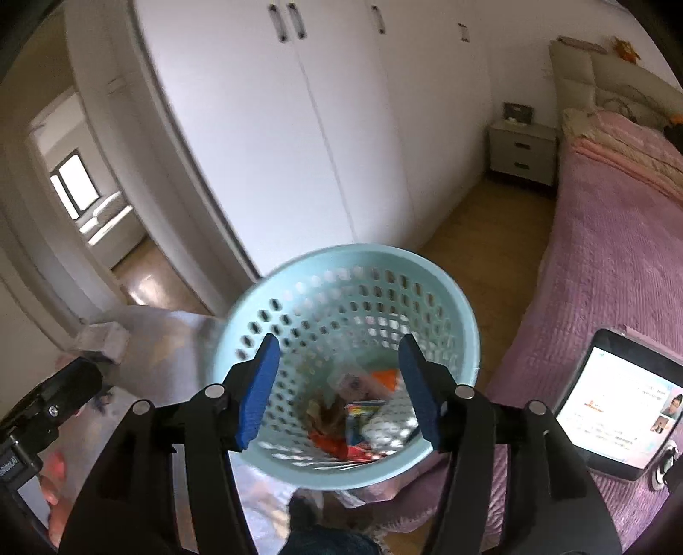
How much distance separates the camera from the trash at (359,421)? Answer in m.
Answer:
0.310m, roughly.
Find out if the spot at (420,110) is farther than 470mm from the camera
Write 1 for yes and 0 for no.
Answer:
1
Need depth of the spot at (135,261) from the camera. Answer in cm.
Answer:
It's roughly 256.1cm from the lens.
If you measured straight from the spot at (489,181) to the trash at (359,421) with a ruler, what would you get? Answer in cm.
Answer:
approx 183.9cm
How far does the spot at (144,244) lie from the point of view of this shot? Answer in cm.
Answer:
Somewhere near 283.6cm.
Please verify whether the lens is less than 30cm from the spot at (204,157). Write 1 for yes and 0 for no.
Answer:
0
